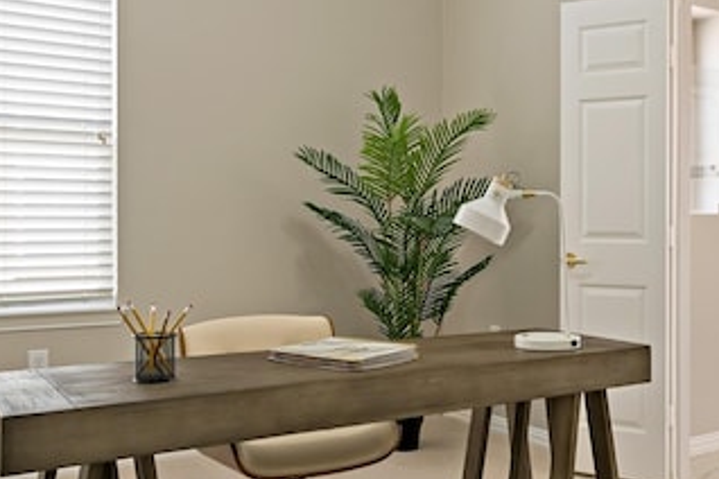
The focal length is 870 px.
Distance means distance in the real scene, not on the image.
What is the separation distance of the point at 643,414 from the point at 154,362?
8.00ft

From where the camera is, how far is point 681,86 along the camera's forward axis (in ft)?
12.1

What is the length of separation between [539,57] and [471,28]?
0.63 metres

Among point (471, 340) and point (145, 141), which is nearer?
point (471, 340)

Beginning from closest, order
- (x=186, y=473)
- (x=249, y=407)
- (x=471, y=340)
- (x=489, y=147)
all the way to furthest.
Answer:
(x=249, y=407)
(x=471, y=340)
(x=186, y=473)
(x=489, y=147)

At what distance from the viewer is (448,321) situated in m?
5.08

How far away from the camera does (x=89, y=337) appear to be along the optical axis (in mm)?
4094

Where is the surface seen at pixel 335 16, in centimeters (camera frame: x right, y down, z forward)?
(-12, -122, 477)

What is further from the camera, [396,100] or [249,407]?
[396,100]

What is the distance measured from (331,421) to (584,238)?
2.21 m

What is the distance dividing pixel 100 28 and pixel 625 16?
2406 mm

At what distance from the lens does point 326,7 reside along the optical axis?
187 inches

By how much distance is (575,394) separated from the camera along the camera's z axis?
7.64 feet

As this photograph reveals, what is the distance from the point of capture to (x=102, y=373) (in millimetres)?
2160

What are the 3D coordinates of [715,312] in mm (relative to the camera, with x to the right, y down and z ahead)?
(1822, 377, 4277)

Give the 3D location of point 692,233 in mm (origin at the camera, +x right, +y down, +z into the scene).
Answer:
(1687, -28, 4234)

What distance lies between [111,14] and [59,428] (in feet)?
9.40

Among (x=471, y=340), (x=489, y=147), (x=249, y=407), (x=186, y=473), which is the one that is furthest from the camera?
(x=489, y=147)

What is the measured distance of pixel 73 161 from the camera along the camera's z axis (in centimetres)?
409

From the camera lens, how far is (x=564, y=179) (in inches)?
155

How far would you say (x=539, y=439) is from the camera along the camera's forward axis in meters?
4.47

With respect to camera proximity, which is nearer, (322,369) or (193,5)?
(322,369)

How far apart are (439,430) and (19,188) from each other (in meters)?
2.47
